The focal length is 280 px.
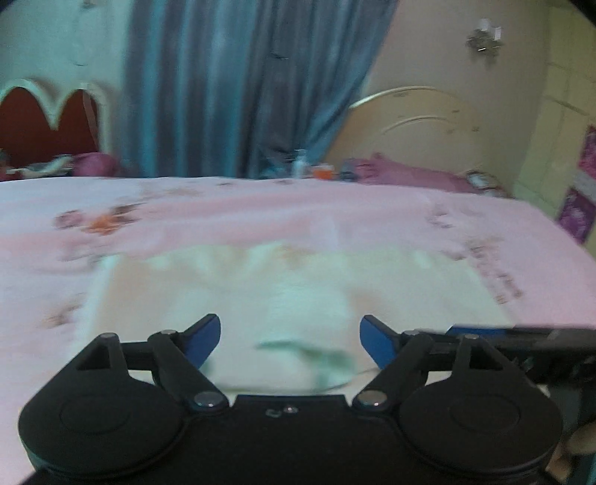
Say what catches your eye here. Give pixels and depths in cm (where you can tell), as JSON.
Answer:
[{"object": "cream cloth", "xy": [298, 295], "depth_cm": 26.8}, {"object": "wall hanging", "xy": [484, 37]}, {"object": "pink floral bedsheet", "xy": [261, 209], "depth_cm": 38.8}, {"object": "grey-blue curtain", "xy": [242, 86], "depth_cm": 119.5}, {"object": "cream headboard", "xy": [428, 123], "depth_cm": 154.2}]

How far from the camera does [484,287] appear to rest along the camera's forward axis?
32.2cm

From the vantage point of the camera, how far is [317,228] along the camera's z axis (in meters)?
0.37

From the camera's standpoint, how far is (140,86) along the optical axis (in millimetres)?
1077

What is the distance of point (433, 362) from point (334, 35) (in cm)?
162.1

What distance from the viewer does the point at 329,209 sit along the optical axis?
42.0 cm

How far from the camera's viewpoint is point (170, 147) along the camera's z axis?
130.8 cm

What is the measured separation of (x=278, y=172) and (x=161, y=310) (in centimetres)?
132.7

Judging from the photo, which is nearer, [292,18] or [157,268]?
[157,268]

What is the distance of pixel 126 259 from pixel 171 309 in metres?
0.09

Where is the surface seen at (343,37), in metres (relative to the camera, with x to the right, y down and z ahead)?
(0.289, -1.167, 1.148)

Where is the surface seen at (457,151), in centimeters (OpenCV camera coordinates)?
(125.4, -75.8, 169.6)

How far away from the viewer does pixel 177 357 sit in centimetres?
8.0

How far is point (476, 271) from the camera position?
36.2 centimetres

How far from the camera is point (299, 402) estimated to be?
0.196ft

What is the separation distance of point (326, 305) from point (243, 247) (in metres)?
0.12

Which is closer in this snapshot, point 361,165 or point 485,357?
point 485,357
